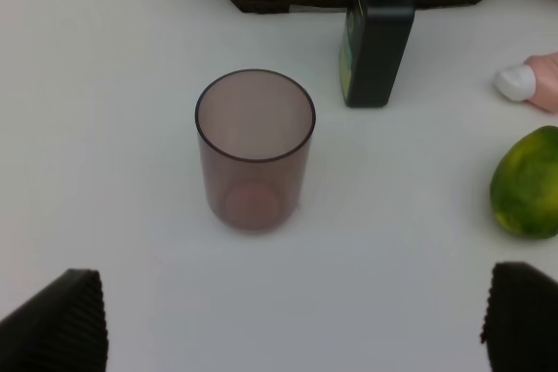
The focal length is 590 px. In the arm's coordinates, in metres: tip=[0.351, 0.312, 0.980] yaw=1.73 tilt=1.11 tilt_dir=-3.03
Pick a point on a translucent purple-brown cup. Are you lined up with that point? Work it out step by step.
Translucent purple-brown cup: pixel (255, 148)
Spot straight below the gripper: below the image
Gap right in the image ≈ 0.000 m
Gap up in the image ≈ 0.208 m
Image right, in the arm's axes = (cos(yaw), sin(yaw)) = (cos(1.73), sin(1.73)) = (-0.159, 0.987)
Image up, in the arm's axes = (-sin(yaw), cos(yaw)) = (-0.987, -0.159)
Move = gap right × image right + gap up × image up = 0.000 × (-0.159, 0.987) + 0.208 × (-0.987, -0.159) = (-0.205, -0.033) m
Target = tip + move = (0.351, 0.312) + (-0.205, -0.033) = (0.146, 0.279) m
Distance to move = √((-0.205)² + (-0.033)²) = 0.208 m
Lined up (within 0.02 m)? 0.208 ≥ 0.02, so no
